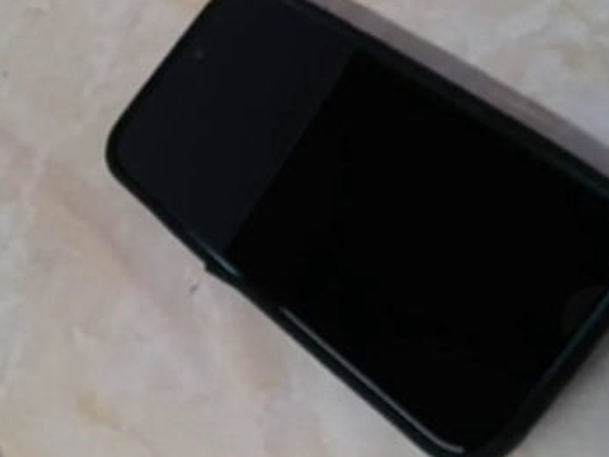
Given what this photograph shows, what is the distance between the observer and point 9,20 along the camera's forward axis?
32.9cm

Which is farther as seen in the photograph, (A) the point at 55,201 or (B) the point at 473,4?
(A) the point at 55,201

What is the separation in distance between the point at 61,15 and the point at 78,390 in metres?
0.14

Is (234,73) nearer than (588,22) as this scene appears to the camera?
No

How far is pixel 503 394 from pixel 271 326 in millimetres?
68

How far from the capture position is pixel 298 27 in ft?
0.83

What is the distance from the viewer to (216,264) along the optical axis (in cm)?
24.2

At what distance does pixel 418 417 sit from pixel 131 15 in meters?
0.17

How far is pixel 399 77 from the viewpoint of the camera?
0.23 metres

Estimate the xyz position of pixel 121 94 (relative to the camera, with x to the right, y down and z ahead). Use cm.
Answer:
(-6.0, -4.4, 29.0)

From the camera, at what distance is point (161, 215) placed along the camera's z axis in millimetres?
255

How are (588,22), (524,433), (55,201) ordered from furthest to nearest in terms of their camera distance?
(55,201) > (588,22) > (524,433)

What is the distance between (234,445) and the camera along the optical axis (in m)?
0.23

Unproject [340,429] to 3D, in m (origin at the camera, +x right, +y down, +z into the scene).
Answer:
(0.009, 0.050, 0.223)

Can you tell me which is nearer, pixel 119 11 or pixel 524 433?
pixel 524 433

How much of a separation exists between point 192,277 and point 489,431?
0.10 m

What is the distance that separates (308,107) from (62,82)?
0.11 m

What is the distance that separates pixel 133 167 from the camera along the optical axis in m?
0.26

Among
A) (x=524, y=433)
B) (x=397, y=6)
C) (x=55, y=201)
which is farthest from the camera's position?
(x=55, y=201)

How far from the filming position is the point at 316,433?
0.23 meters

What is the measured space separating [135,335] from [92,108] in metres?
0.08

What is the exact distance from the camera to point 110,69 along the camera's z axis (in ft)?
0.97

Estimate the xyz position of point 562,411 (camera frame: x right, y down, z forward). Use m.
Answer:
(0.059, 0.042, 0.202)
